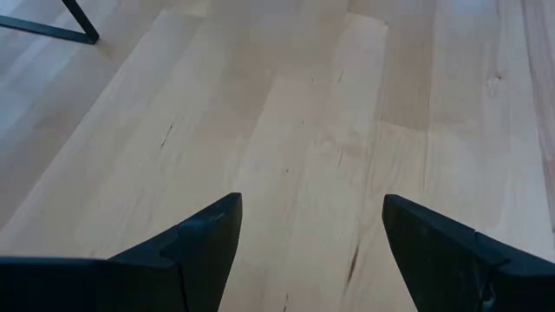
In this picture, how far from the camera is the spot at pixel column 310, row 16, in millimetres? Leave out the unit. -> 297
how far is the spot at pixel column 267, row 269 from the spot at pixel column 304, row 106 in real life
I need it in millimetres. Leave out the unit. -> 137
Give me the direct distance from the spot at pixel column 249, row 278 to the spot at pixel column 237, row 121. I need it in millimetres. Leave out the unit. -> 123
When you look at this photo, can you tell me which of the two, the spot at pixel column 267, row 269 or the spot at pixel column 304, row 106, is positioned farther away from the camera that took it? -> spot at pixel column 304, row 106
Identify whichever of the spot at pixel column 249, row 278 and the spot at pixel column 539, row 204 lies farther from the camera. -> spot at pixel column 539, row 204
please estimate depth for the spot at pixel column 237, row 121
I need it in millimetres. Leave out the unit. -> 236
The spot at pixel column 264, row 152 is how far from the camera, in millimetres? Leave out the unit. -> 224
